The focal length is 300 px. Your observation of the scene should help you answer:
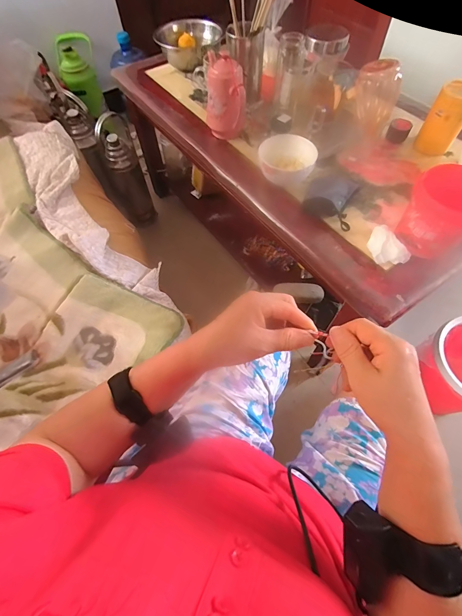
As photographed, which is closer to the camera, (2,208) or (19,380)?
(19,380)

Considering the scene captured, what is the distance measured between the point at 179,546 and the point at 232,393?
0.258 m

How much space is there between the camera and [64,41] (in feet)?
4.251

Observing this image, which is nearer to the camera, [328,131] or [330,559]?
[330,559]

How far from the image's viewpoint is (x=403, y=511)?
0.838ft

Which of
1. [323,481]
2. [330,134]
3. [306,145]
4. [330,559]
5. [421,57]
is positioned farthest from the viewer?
[421,57]

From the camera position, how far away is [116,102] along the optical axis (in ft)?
5.105

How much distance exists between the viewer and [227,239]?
113.3 cm

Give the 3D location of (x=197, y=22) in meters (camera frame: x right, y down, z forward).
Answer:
(-0.109, -0.939, 0.976)

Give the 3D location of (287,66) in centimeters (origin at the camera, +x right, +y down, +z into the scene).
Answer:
(13.8, -59.5, 73.0)

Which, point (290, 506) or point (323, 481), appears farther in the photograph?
point (323, 481)

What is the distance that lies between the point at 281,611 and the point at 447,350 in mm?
920

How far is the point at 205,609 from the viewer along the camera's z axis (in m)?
0.202

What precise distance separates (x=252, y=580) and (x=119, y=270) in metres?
0.615

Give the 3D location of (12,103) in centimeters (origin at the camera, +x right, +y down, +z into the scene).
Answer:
(-69.2, -64.9, 93.9)

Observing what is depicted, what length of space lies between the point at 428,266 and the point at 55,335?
29.36 inches

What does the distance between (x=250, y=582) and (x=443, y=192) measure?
0.606 meters

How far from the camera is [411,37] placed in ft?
4.435

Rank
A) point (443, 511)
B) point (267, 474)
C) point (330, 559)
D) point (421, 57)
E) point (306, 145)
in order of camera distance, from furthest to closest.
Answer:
point (421, 57) → point (306, 145) → point (267, 474) → point (330, 559) → point (443, 511)

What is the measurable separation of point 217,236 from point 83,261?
0.586 m

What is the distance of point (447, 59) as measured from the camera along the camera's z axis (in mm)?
1311

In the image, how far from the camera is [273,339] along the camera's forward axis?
0.978ft

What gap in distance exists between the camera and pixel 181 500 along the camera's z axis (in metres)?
0.300
